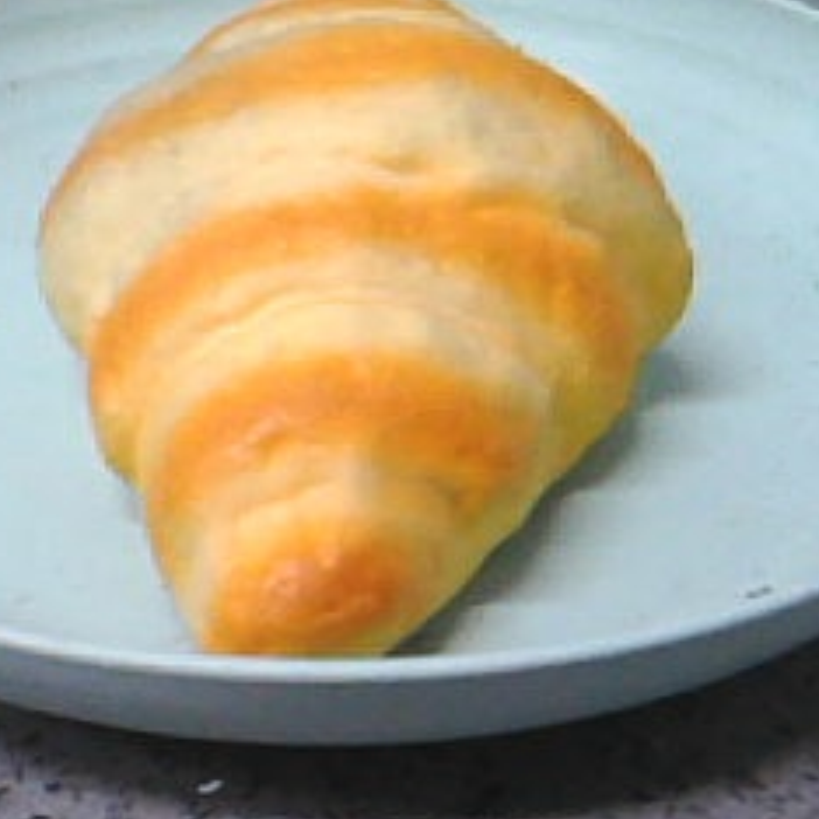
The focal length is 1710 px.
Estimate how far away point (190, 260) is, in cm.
20.1
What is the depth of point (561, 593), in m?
0.209
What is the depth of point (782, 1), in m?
0.287
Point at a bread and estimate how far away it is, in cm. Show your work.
Position in the image: (362, 267)
Opposite edges: (145, 501), (543, 68)
Apparent size = √((543 - 145)² + (501 - 68)²) = 588 px
Real size ≈ 7.2 cm
Depth = focal length × real size / apparent size = 1710 × 7.2 / 588 = 20.9 cm
